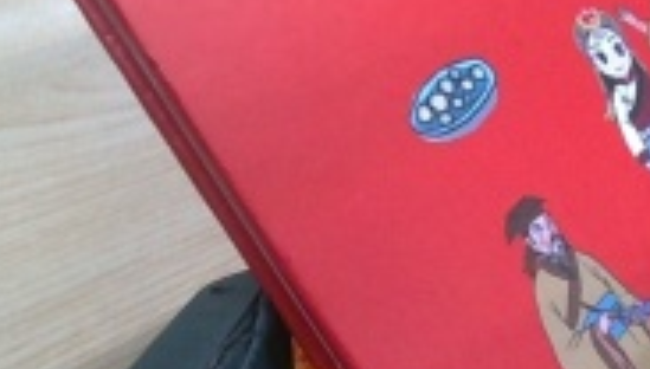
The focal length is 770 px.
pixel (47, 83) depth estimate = 22.4 cm
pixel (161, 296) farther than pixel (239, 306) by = 9.7 cm
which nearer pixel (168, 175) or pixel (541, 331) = pixel (541, 331)
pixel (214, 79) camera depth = 7.6 cm
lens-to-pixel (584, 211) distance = 8.6 cm
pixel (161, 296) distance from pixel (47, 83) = 7.8 cm
